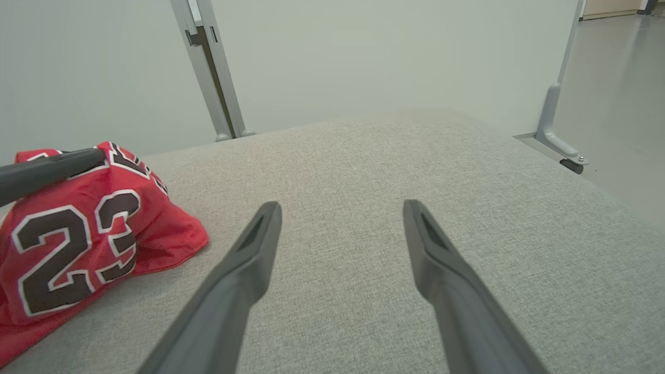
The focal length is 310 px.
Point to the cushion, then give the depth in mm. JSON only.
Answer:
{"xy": [342, 205], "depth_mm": 303}

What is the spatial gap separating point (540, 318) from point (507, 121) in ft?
3.189

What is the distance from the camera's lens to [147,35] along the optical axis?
26.90 inches

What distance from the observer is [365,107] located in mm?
882

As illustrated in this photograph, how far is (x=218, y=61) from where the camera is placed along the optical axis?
2.434ft

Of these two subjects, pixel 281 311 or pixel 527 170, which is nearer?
pixel 281 311

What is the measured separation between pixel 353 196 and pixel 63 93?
0.791 m

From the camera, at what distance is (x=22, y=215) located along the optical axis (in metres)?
0.179

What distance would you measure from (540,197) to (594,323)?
129 millimetres

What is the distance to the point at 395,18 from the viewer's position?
30.45 inches

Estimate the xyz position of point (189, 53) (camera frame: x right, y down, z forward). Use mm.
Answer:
(-339, -319, 723)

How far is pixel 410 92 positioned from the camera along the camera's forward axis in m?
0.888

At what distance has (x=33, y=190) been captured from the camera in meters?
0.178

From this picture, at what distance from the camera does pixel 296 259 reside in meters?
0.252

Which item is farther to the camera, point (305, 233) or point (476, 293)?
point (305, 233)

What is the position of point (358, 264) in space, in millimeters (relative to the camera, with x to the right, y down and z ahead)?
(21, 61, 245)

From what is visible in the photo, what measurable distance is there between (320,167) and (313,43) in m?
0.520

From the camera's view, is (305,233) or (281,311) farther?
(305,233)
